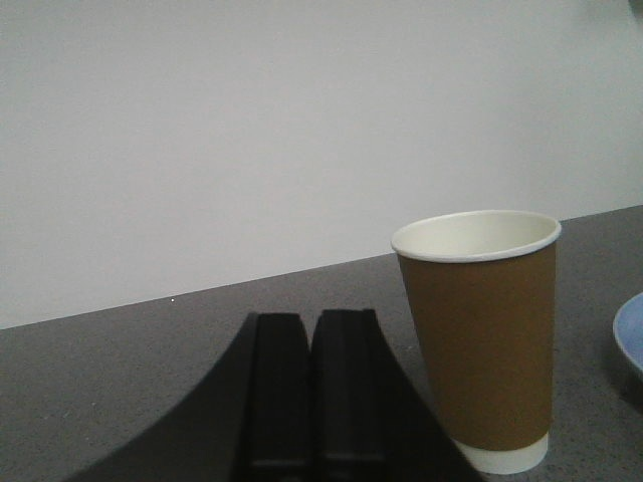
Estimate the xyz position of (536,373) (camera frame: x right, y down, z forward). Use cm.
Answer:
(11.9, 8.0, 26.3)

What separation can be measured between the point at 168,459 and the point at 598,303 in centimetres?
47.8

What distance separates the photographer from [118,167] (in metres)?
0.65

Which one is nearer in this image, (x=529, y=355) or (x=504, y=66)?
(x=529, y=355)

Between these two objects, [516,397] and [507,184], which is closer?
[516,397]

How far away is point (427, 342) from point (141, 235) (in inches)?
19.39

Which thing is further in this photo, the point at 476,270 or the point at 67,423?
the point at 67,423

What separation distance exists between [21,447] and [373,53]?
0.57m

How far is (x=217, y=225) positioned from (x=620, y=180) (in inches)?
22.63

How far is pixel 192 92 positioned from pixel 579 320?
50.5 centimetres

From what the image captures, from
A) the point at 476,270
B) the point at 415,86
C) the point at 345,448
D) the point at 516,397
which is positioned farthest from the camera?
the point at 415,86

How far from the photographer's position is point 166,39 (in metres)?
0.63

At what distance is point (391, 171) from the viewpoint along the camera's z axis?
686 mm

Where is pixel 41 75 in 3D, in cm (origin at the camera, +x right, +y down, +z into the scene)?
(-33.5, -18.1, 62.3)

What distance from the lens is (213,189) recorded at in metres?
0.67

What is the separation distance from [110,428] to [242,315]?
20.3 cm

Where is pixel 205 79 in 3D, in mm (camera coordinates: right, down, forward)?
(-136, -182, 641)

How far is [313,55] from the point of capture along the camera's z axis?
25.48 inches

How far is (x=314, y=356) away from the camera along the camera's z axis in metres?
0.10

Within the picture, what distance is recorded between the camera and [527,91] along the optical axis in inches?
26.74

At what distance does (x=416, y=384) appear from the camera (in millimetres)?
378

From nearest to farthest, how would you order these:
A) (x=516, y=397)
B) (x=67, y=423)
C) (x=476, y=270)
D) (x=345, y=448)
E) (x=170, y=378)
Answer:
(x=345, y=448) < (x=476, y=270) < (x=516, y=397) < (x=67, y=423) < (x=170, y=378)

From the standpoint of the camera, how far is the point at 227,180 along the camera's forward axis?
0.67 meters
